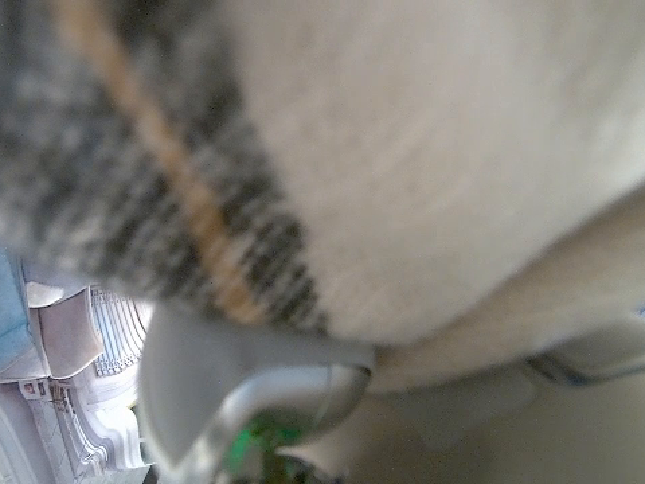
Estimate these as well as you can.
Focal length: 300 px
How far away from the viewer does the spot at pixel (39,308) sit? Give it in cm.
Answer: approximately 58.4 cm
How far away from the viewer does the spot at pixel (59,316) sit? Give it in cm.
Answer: approximately 57.4 cm
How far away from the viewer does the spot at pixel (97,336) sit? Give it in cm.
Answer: approximately 56.8 cm
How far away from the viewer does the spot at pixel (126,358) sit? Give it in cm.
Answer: approximately 57.6 cm
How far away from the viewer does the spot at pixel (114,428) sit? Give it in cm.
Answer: approximately 65.8 cm
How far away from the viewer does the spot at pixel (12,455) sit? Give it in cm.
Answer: approximately 65.5 cm
